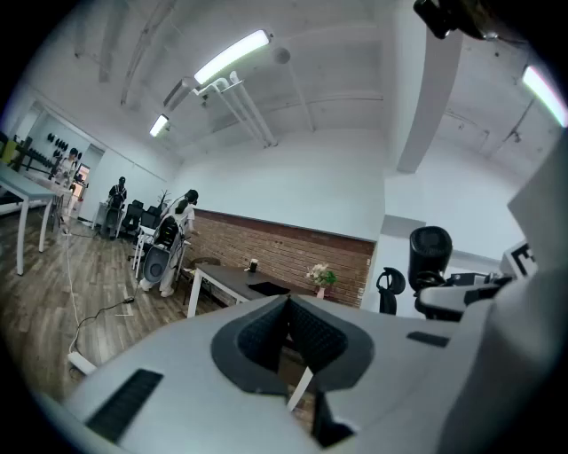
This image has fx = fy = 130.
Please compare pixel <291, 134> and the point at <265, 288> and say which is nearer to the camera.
The point at <265, 288>.
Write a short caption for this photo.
A fisheye view from a gripper shows a bright white room with a brick lower wall, tables and people in the background.
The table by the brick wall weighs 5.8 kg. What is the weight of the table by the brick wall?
The table by the brick wall weighs 5.8 kg.
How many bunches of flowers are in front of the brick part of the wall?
Just one.
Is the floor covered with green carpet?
No, the floor has a wood-plank look.
